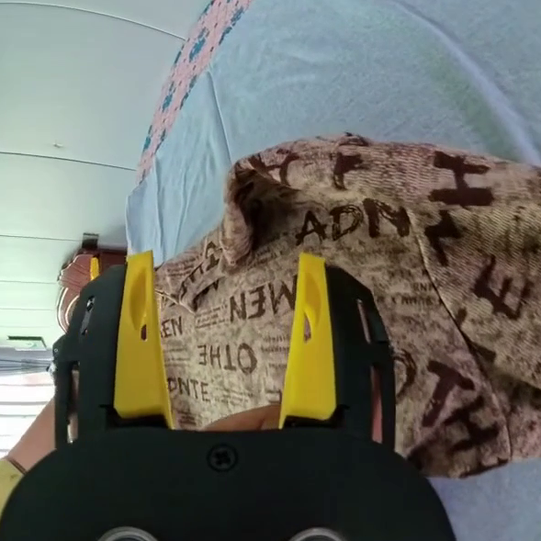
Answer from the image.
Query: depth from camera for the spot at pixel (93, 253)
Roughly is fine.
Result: 122 cm
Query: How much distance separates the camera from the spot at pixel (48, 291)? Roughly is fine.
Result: 142 cm
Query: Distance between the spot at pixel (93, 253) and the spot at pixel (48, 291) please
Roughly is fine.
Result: 71 cm
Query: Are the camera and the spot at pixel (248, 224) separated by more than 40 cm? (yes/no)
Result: no
